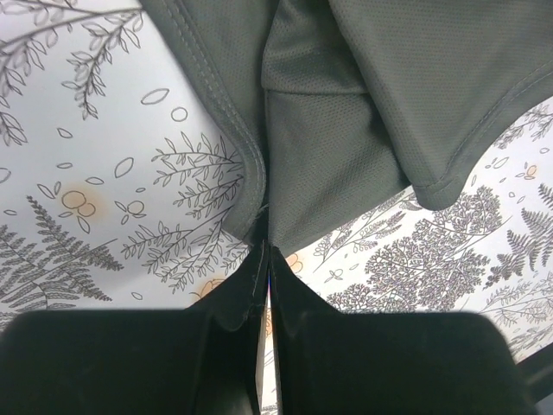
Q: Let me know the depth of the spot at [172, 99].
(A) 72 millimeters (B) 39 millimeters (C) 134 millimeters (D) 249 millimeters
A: (C)
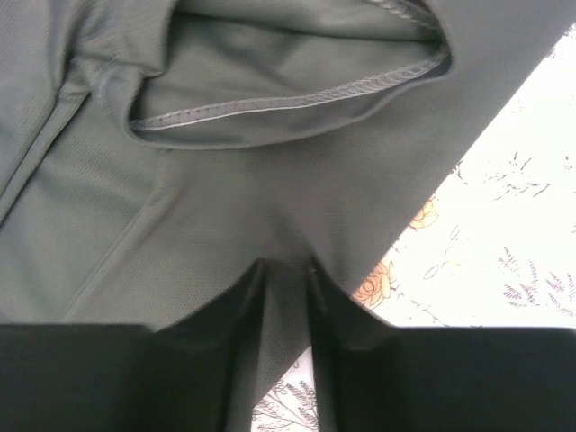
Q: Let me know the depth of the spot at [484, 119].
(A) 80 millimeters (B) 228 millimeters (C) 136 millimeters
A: (C)
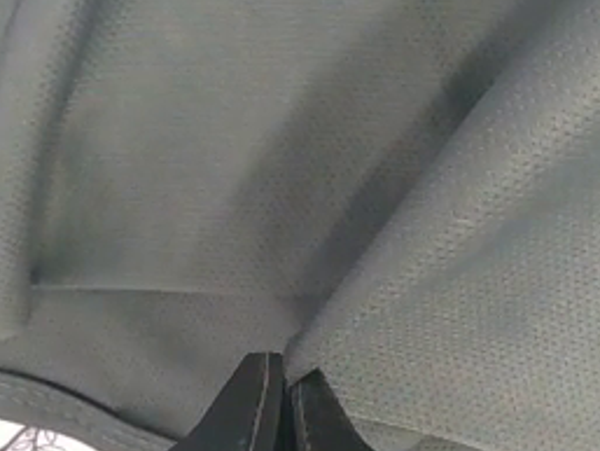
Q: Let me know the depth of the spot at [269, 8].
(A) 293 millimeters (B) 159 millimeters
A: (B)
